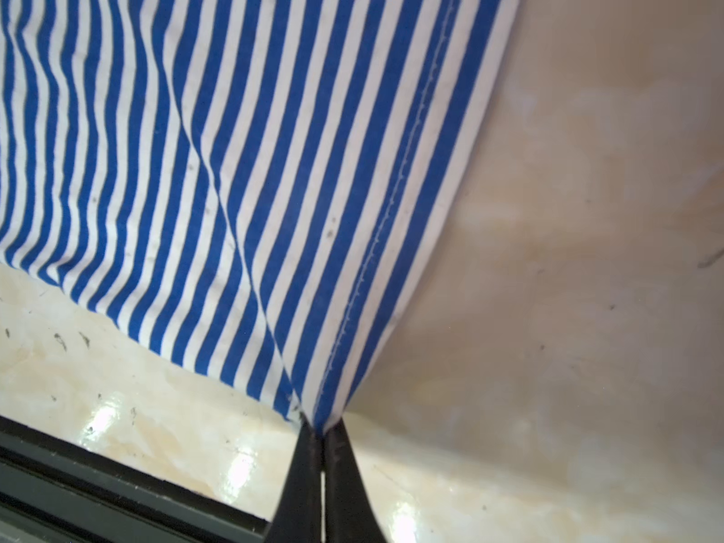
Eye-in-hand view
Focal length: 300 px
### Taking depth into account, what's the distance between the spot at pixel (x=429, y=34) and the spot at pixel (x=589, y=512)?
a: 14.6 cm b: 26.4 cm
a

### Taking depth into account, what's the distance between the spot at pixel (x=541, y=335) and the spot at pixel (x=384, y=397)?
a: 13.7 cm b: 5.3 cm c: 8.5 cm
b

### Taking depth into account, what's the distance between the spot at pixel (x=128, y=81) and the spot at pixel (x=663, y=126)?
a: 15.0 cm b: 7.0 cm c: 32.1 cm
a

### I'd like the distance from the camera to the spot at pixel (x=663, y=126).
a: 17.7 cm b: 8.5 cm
b

### What distance separates the spot at pixel (x=429, y=34) from the camera?
a: 8.0 cm b: 30.8 cm c: 4.1 cm d: 15.7 cm
a

